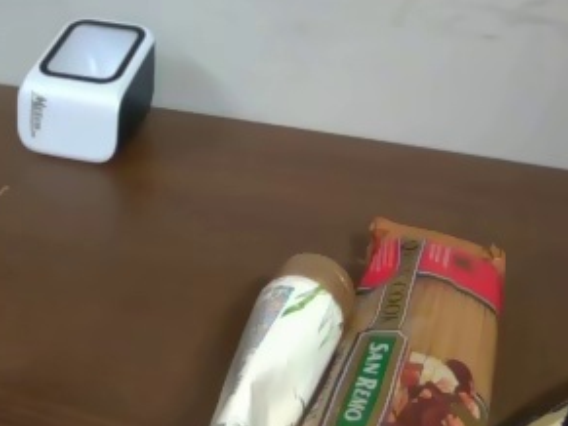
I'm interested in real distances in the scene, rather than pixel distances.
<question>Kindly provide the distance between the spot at (209, 383) and the spot at (16, 188). Reply in plain English.</question>
<answer>The real-world distance between the spot at (209, 383) and the spot at (16, 188) is approximately 25cm.</answer>
<question>Which has the larger distance to the camera, the spot at (145, 245) or the spot at (467, 317)? Reply in plain English.</question>
<answer>Comparing the spot at (145, 245) with the spot at (467, 317), the object at greater depth is the spot at (145, 245).</answer>
<question>What is the distance between the camera and the spot at (16, 188)? Reply in plain English.</question>
<answer>Measured from the camera, the spot at (16, 188) is 48cm away.</answer>
<question>How far does the camera sit from the spot at (24, 346)? Reply in plain English.</question>
<answer>The image puts the spot at (24, 346) at a depth of 34cm.</answer>
<question>what depth is the spot at (465, 65) at
Reply in plain English.</question>
<answer>The range from the camera to the spot at (465, 65) is 58cm.</answer>
